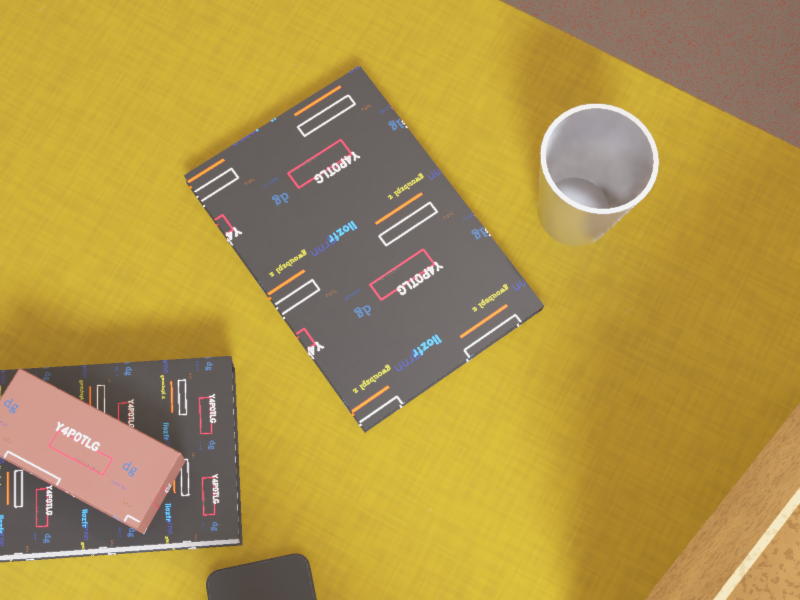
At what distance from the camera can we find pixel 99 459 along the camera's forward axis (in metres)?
0.83

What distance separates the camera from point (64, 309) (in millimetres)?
928

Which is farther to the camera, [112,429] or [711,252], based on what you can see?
[711,252]

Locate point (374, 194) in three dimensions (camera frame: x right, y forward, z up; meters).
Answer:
(-0.018, 0.949, 0.074)

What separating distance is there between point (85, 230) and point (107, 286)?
0.146ft

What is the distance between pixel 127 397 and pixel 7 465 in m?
0.09

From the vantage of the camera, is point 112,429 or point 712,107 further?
point 712,107

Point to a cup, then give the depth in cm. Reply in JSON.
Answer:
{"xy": [593, 172], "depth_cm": 95.6}

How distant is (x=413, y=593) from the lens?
88.3 centimetres

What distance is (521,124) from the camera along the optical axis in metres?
0.98

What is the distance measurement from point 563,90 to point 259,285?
10.48 inches

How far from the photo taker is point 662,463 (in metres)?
0.92

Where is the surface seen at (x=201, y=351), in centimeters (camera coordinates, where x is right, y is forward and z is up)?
(-13.6, 92.4, -3.5)

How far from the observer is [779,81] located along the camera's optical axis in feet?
6.28

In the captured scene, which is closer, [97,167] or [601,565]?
[601,565]

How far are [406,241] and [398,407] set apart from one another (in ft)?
0.38

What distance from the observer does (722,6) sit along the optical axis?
194.5cm

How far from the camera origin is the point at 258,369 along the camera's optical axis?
92.2 centimetres
